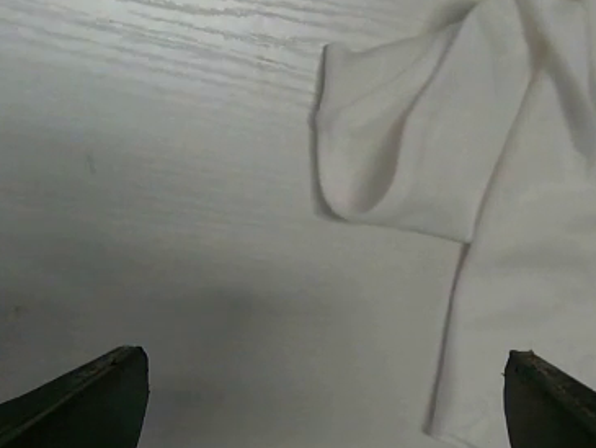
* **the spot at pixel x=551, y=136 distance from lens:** 24.4 centimeters
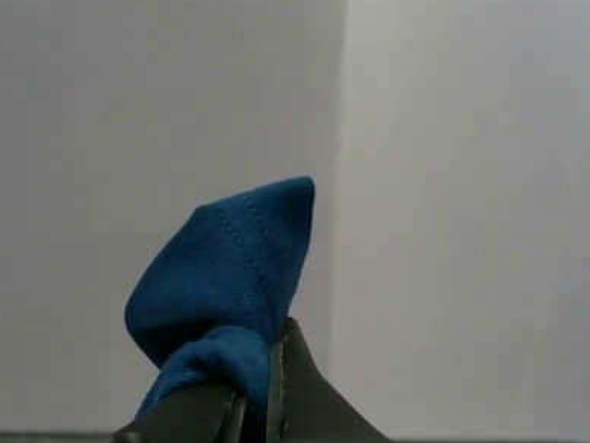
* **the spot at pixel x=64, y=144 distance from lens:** 43.7 centimeters
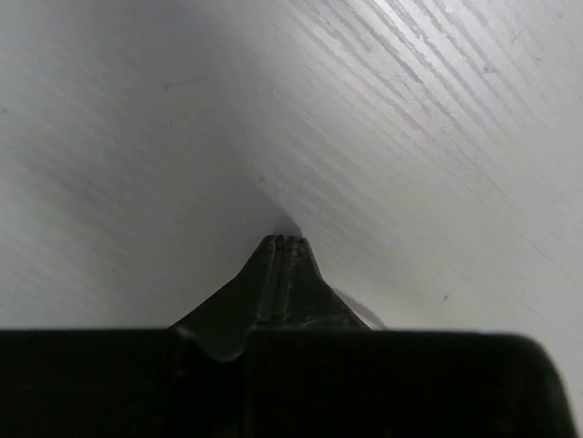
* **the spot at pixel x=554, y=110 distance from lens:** 13.7 centimeters
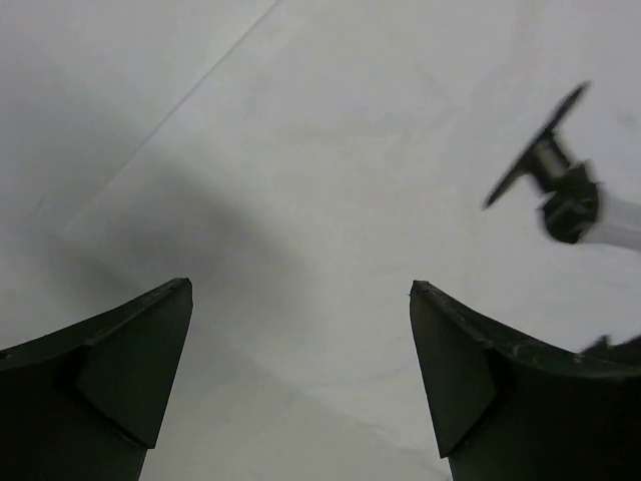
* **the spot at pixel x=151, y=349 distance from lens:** 11.5 centimeters
